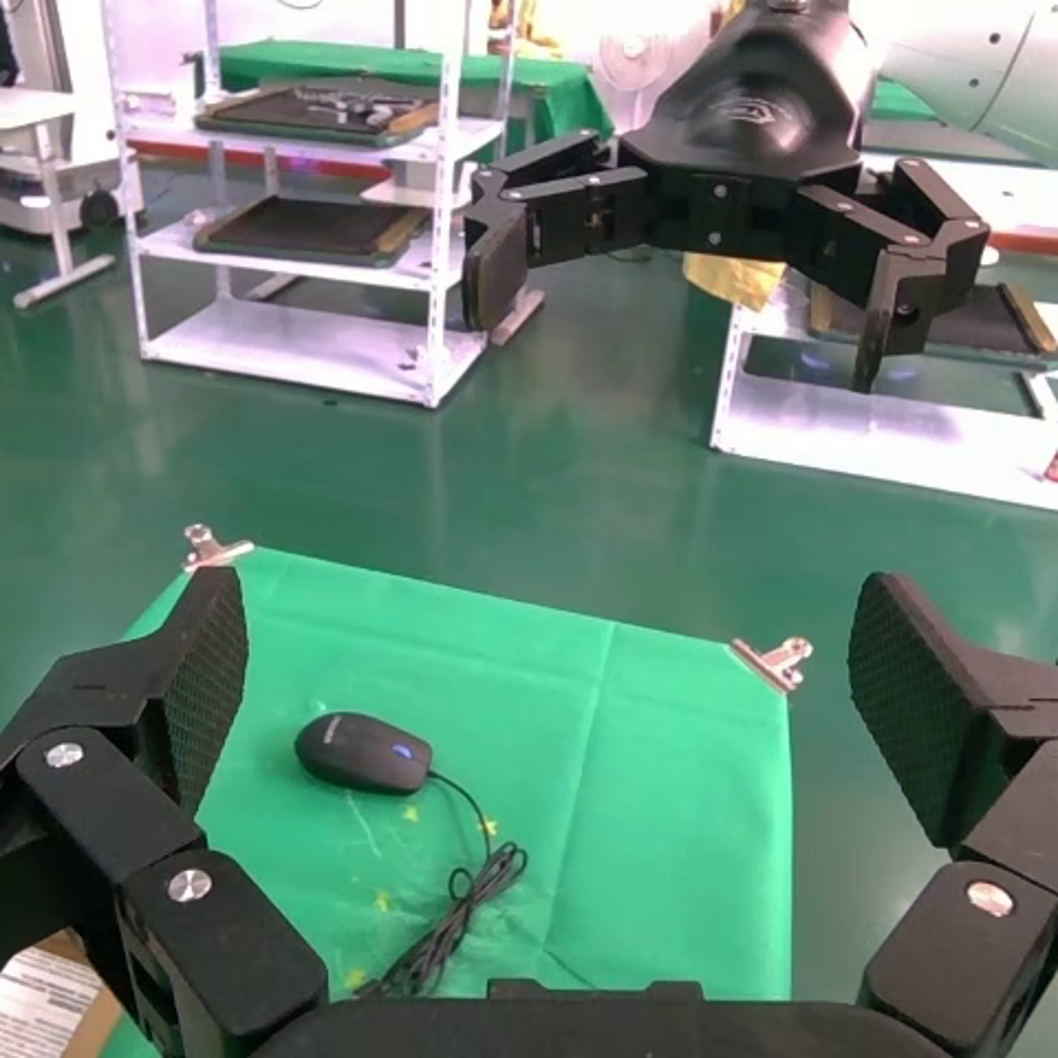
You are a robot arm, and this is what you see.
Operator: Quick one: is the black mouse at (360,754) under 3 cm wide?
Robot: no
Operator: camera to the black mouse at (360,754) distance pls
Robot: 0.722 m
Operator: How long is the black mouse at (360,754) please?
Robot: 0.103 m
